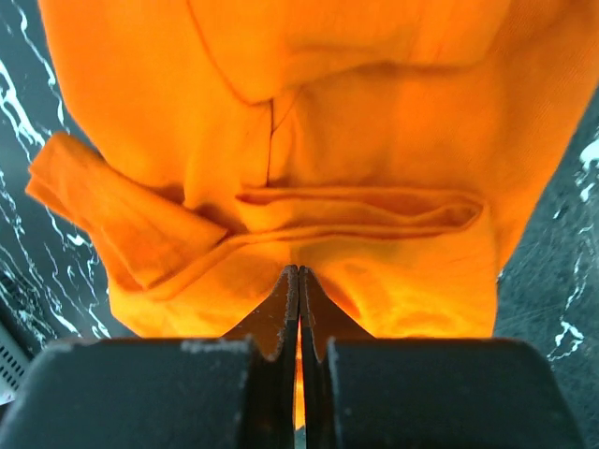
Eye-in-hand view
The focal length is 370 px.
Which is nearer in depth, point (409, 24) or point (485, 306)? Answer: point (409, 24)
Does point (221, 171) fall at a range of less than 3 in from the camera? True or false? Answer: false
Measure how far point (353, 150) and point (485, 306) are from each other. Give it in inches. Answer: 2.9 in
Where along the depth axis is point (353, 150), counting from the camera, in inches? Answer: 4.8 in
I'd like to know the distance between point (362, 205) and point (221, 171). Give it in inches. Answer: 2.2 in
